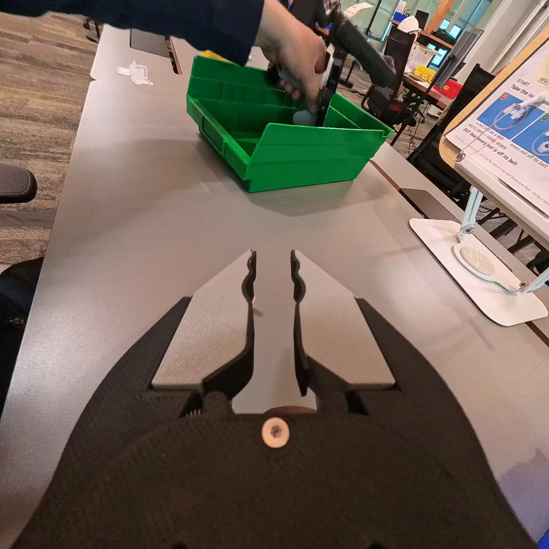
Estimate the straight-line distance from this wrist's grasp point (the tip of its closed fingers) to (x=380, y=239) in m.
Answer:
0.288

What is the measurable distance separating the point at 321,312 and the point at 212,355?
0.138ft

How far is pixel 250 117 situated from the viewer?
465 mm

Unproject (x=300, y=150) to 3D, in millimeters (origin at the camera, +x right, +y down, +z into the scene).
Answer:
(37, -177, 328)

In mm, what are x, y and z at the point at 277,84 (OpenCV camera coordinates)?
(6, -361, 437)

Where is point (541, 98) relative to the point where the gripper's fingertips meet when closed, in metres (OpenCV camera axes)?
(0.324, -0.198, 0.126)

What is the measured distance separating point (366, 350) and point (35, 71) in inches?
121.26

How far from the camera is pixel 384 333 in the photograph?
0.259ft

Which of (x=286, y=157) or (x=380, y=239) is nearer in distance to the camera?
(x=286, y=157)

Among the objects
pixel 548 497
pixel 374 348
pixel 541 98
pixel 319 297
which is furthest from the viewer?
pixel 541 98

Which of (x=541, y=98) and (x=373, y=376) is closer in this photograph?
(x=373, y=376)

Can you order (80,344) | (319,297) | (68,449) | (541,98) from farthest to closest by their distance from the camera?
(541,98) > (80,344) > (319,297) > (68,449)

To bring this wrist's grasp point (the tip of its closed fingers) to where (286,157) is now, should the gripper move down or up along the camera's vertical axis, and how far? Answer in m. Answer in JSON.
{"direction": "up", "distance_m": 0.151}

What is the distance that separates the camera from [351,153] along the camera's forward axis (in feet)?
1.314

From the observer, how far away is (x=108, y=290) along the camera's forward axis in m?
0.201

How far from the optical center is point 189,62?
2.142 ft

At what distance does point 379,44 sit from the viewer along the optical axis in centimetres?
472.7

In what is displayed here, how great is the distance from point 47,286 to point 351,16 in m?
4.774

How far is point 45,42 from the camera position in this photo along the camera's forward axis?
2.201 metres

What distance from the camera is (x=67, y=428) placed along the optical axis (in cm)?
14.2

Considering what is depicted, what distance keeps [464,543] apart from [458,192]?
2.188 m

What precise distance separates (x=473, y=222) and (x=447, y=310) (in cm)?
23.2

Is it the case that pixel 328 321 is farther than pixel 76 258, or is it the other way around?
pixel 76 258

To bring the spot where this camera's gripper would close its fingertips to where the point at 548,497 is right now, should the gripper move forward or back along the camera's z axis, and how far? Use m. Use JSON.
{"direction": "forward", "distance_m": 0.047}

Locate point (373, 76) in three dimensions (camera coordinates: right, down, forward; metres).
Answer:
(0.157, -0.313, 0.364)

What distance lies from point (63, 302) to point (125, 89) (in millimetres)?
468

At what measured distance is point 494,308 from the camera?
0.343 metres
